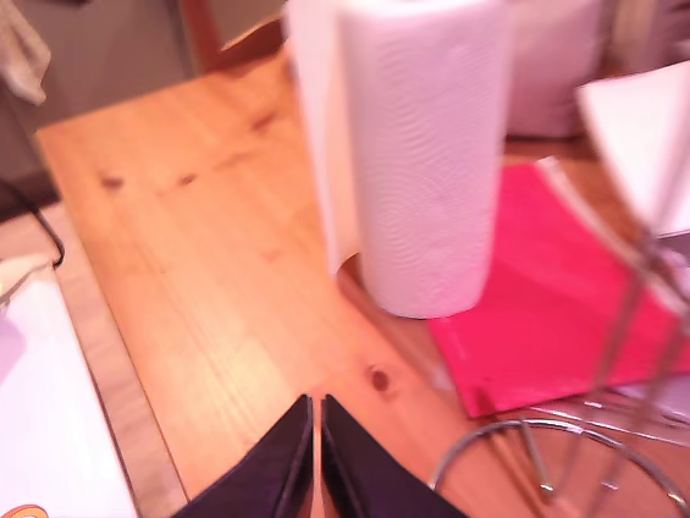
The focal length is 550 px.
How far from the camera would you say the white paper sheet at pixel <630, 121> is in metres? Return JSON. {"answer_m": 0.446}
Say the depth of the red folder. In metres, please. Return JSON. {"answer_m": 0.379}
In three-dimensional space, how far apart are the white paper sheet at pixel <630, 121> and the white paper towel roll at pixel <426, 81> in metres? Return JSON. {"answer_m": 0.258}
